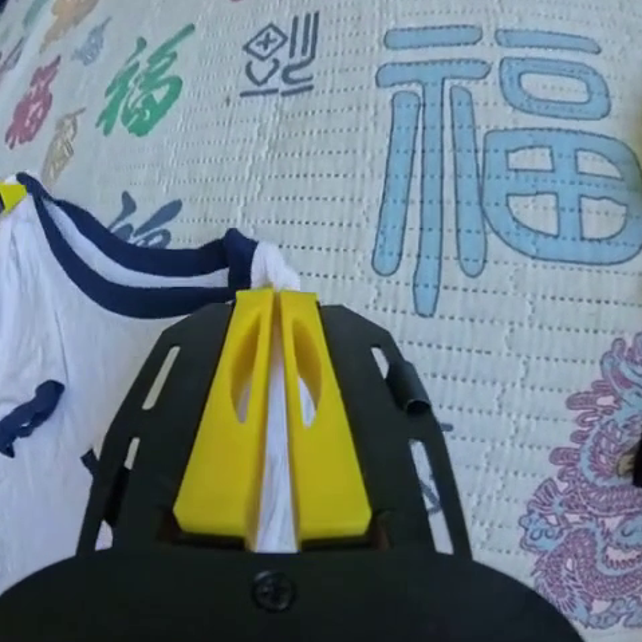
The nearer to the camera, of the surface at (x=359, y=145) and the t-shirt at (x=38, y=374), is the surface at (x=359, y=145).
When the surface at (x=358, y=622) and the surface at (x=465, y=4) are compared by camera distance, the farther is the surface at (x=465, y=4).
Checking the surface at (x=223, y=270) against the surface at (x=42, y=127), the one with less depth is the surface at (x=223, y=270).
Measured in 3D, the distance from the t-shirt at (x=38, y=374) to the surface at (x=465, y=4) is 0.424 meters.
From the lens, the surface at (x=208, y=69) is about 0.224 meters away.
